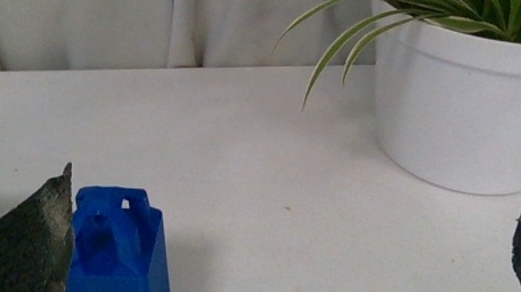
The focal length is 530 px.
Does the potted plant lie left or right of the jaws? right
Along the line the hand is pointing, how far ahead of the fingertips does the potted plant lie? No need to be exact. 224 mm
